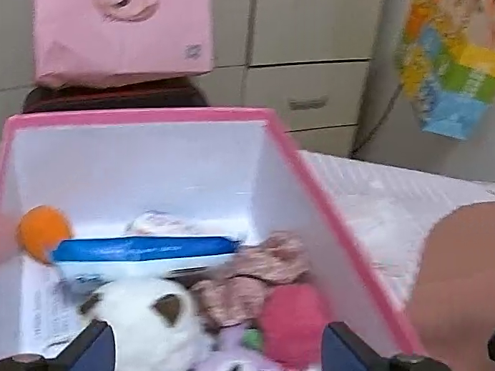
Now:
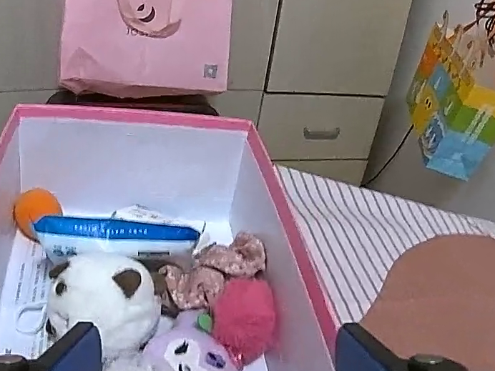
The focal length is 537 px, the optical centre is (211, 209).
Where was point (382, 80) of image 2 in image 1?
[365, 43]
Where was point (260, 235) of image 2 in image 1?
[295, 233]
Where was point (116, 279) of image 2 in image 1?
[156, 307]
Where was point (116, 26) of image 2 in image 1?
[91, 15]
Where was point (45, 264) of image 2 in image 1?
[62, 289]
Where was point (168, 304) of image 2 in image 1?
[208, 322]
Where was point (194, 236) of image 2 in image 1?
[231, 247]
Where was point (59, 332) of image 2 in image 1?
out of view
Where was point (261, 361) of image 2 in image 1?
[312, 369]
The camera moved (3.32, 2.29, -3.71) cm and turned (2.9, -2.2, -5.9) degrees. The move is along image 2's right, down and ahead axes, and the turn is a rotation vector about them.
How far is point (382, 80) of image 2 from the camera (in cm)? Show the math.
Match in image 1: (365, 43)
Lens distortion: too large to triangulate
Estimated depth ≈ 129.0 cm
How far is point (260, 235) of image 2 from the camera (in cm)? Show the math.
Match in image 1: (295, 233)
Lens distortion: small
Corrected for the turn = (295, 233) rotated by (-2.9, 2.2, 5.9) degrees = (312, 270)
Disparity in x = 312 − 260 = 52 px
Pixels from centre = 312 − 211 = 101 px
Depth = (focal length × move right − pixels from centre × move ahead) ÷ disparity = (537 × 3.32 − 101 × (-3.71)) ÷ 52 = (1782.84 − (-374.71)) ÷ 52 = 2157.55 ÷ 52 = 41.5 cm
